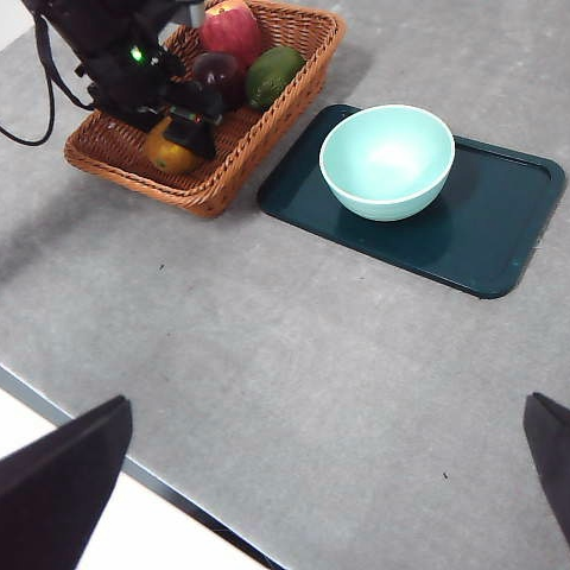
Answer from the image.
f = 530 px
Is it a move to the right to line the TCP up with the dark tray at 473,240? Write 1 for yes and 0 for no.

1

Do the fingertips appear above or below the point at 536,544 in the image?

above

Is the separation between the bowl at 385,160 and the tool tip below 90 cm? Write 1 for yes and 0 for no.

1

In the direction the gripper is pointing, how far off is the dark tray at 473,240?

354 mm

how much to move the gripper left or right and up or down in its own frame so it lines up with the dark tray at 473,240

right 129 mm, down 65 mm

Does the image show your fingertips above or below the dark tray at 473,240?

below

